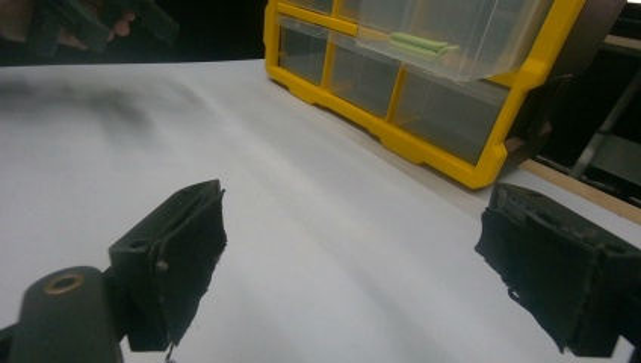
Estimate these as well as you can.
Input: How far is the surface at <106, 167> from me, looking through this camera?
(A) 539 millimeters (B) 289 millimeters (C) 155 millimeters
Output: B
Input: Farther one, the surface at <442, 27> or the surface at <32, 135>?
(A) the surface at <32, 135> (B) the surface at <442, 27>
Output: A
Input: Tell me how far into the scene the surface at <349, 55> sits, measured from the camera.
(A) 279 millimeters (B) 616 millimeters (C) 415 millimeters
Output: C
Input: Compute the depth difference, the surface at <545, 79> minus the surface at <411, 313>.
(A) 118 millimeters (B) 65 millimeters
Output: B
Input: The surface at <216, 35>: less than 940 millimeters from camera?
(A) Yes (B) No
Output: A
